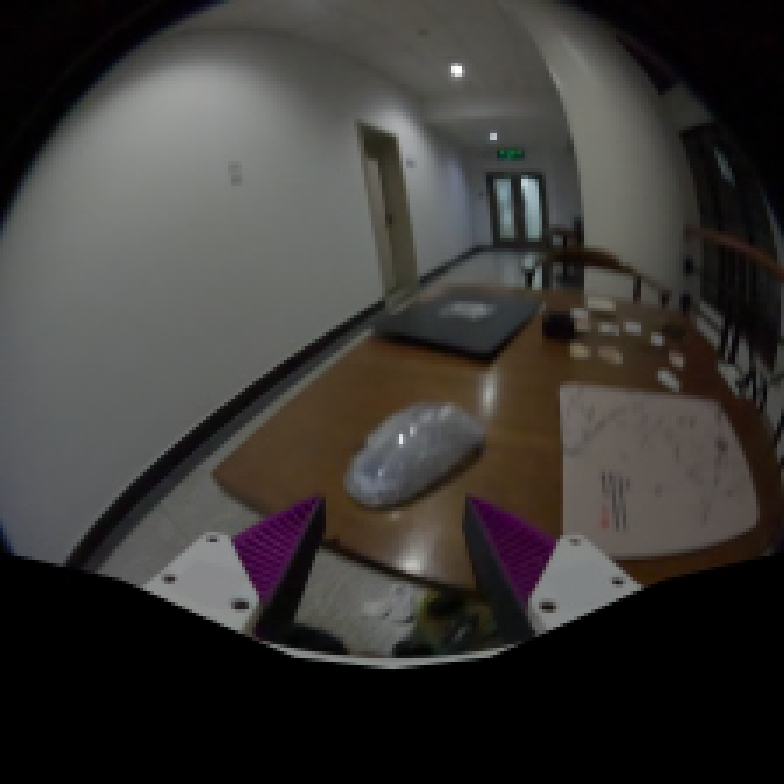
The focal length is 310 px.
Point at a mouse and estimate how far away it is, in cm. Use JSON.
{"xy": [411, 449], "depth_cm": 22.8}
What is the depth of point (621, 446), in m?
0.216
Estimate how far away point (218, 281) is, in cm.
148.3
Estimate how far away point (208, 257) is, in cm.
137.0
